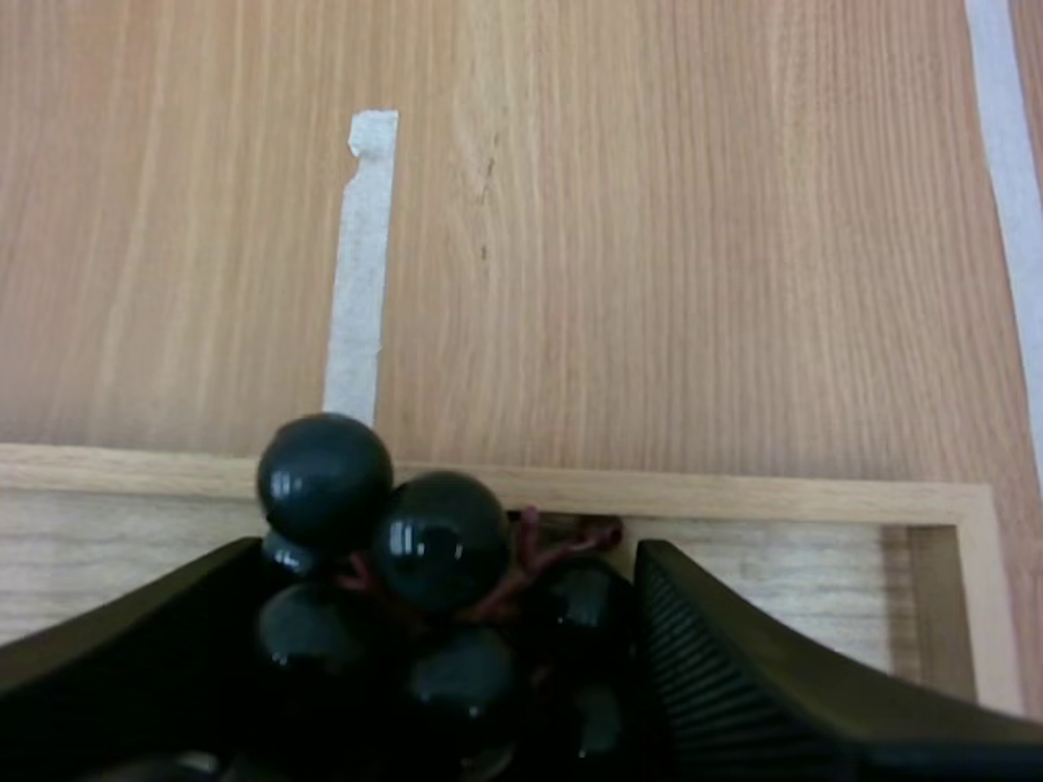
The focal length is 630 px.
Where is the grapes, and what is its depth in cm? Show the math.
Location: (326, 474)
Opposite edges: (293, 539), (353, 420)
Size in pixels = √((353 − 293)² + (539 − 420)²) = 133 px
Physical size ≈ 1.9 cm
Distance = focal length × physical size ÷ size in pixels = 630 × 1.9 ÷ 133 = 9.0 cm
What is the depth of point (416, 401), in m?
0.140
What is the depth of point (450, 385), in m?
0.141
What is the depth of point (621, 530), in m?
0.124
